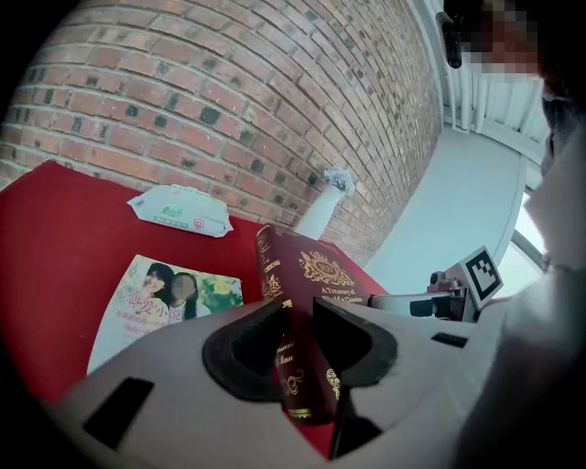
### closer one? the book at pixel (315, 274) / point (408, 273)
The closer one is the book at pixel (315, 274).

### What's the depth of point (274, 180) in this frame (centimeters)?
Looks like 42.0 centimeters.

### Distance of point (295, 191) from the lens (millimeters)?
Depth: 483 millimeters.

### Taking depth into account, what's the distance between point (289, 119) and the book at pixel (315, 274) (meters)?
The distance is about 0.417 meters.

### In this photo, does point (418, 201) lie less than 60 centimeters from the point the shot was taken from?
nope

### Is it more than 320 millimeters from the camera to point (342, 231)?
yep

